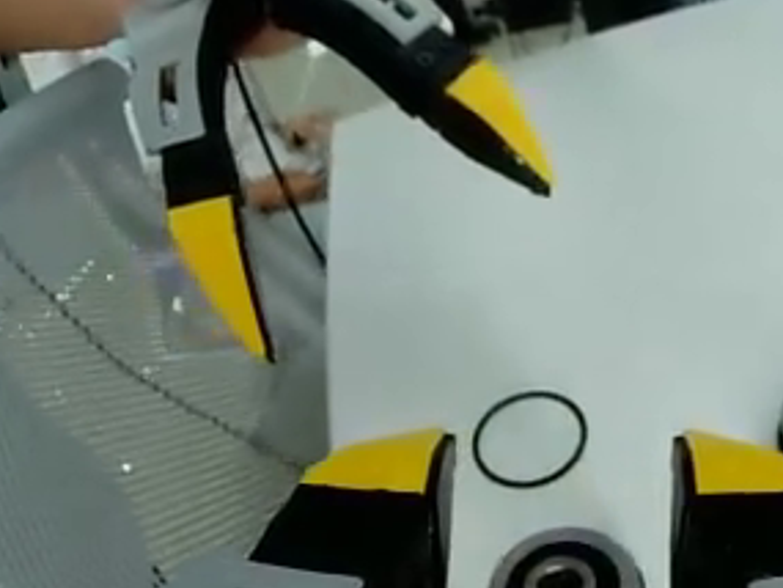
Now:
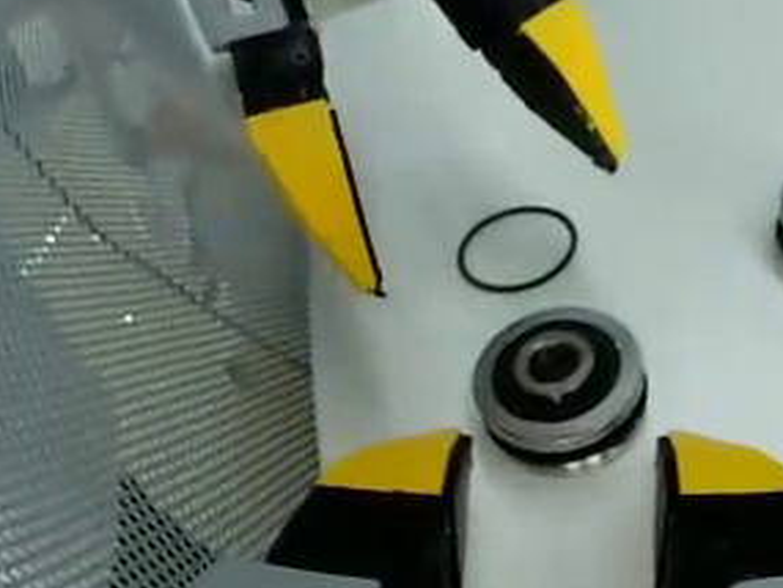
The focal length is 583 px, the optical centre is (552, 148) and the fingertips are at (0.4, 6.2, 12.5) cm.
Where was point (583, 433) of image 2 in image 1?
out of view
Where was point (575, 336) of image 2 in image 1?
[579, 562]
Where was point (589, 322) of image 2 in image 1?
[592, 545]
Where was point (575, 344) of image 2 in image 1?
[579, 570]
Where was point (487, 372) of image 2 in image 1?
[501, 587]
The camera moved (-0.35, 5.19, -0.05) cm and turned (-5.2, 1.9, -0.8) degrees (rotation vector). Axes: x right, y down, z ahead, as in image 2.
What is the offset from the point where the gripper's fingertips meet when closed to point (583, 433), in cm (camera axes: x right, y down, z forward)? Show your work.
Same point in image 1: out of view, so can't triangulate
Depth ≈ 11.5 cm
Right of the camera ≈ 0.7 cm
Down from the camera ≈ 6.1 cm
From the fingertips = (right, down, depth) − fingertips = (0.7, 6.1, 11.5) − (0.4, 6.2, 12.5) = (0.3, -0.1, -1.0) cm
Would the fingertips close on that exact spot? yes
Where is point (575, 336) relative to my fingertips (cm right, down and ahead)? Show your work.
Same point in image 1: (579, 562)
Lens distortion: too large to triangulate
Depth ≈ 13.6 cm
Right of the camera ≈ 0.6 cm
Down from the camera ≈ 4.6 cm
From the fingertips = (right, down, depth) − fingertips = (0.6, 4.6, 13.6) − (0.4, 6.2, 12.5) = (0.2, -1.6, 1.1) cm
Would the fingertips close on that exact spot? maybe
